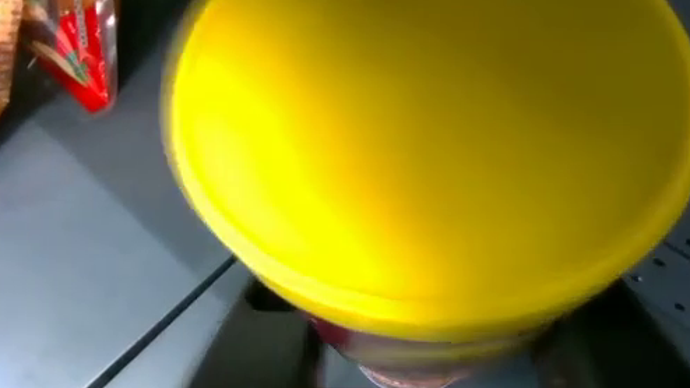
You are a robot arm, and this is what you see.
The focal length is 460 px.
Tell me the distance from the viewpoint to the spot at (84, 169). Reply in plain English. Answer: In camera coordinates, the spot at (84, 169) has a depth of 13.0 inches.
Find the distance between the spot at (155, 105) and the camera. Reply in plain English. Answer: From the lens, the spot at (155, 105) is about 14.0 inches away.
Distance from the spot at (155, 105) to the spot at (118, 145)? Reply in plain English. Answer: The spot at (118, 145) and the spot at (155, 105) sit about 1.6 inches from each other.
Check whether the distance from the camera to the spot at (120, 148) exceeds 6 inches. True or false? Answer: true
